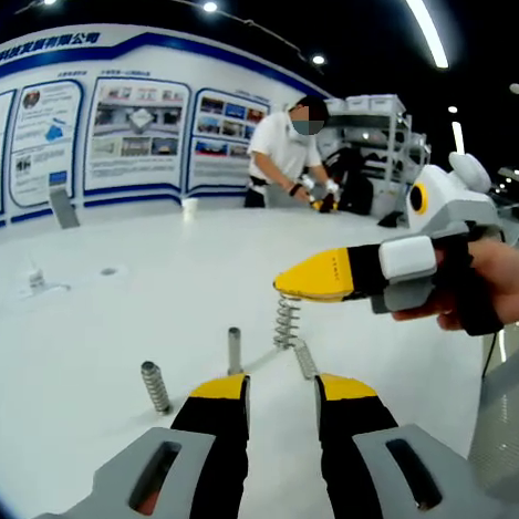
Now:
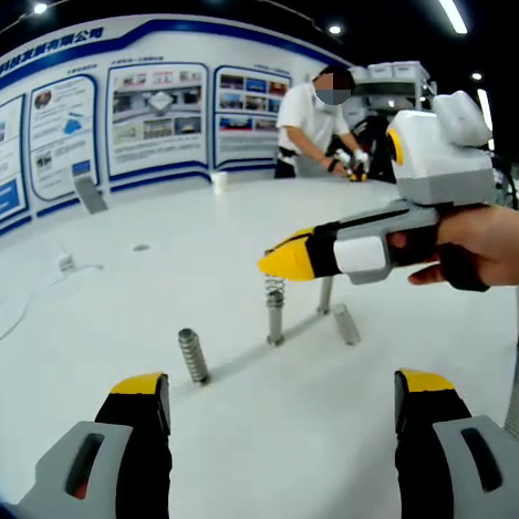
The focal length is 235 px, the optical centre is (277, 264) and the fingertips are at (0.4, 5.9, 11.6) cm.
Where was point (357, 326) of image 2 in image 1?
[314, 362]
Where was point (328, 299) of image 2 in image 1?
[287, 334]
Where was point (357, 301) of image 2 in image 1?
[314, 337]
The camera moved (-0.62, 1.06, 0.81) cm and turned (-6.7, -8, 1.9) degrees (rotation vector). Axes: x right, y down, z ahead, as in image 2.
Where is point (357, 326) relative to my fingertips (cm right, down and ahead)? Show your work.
Same point in image 1: (314, 362)
Lens distortion: small
With the camera's turn undone = (314, 362) rotated by (6.7, 8, -1.9) degrees = (349, 332)
Parallax in x = 349 - 357 = -8 px, too small to triangulate
Depth by eye ~ 24.6 cm
Right of the camera ~ 8.9 cm
Down from the camera ~ 6.9 cm
Offset = (right, down, depth) - fingertips = (8.9, 6.9, 24.6) - (0.4, 5.9, 11.6) = (8.5, 1.0, 13.0) cm
Would closing now pinch that exact spot? no
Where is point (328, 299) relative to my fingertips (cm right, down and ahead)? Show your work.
Same point in image 1: (287, 334)
Lens distortion: small
With the camera's turn undone = (287, 334) rotated by (6.7, 8, -1.9) degrees = (321, 305)
Parallax in x = 321 - 328 = -7 px, too small to triangulate
Depth by eye ~ 25.8 cm
Right of the camera = (x - centre x) * depth / focal length = (328 - 277) * 25.8 / 235 = 5.6 cm
Down from the camera = (y - centre y) * depth / focal length = (299 - 264) * 25.8 / 235 = 3.8 cm
Offset = (right, down, depth) - fingertips = (5.6, 3.8, 25.8) - (0.4, 5.9, 11.6) = (5.2, -2.1, 14.2) cm
Would closing now pinch that exact spot? no
